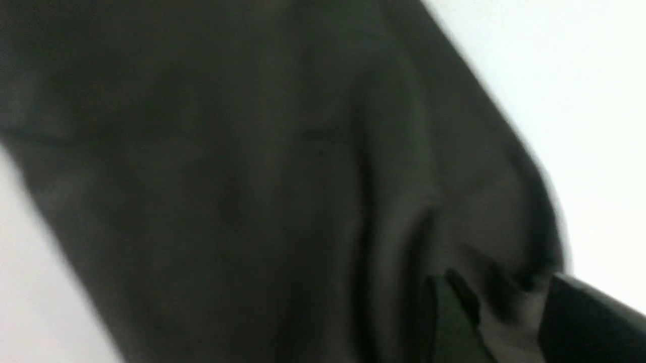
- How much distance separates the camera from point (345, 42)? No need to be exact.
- About 10 inches.
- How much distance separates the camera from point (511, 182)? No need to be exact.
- About 10 inches.
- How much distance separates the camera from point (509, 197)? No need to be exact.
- About 10 inches.
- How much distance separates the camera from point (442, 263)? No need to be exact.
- About 10 inches.
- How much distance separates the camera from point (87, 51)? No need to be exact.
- About 10 inches.
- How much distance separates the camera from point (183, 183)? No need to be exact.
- About 10 inches.
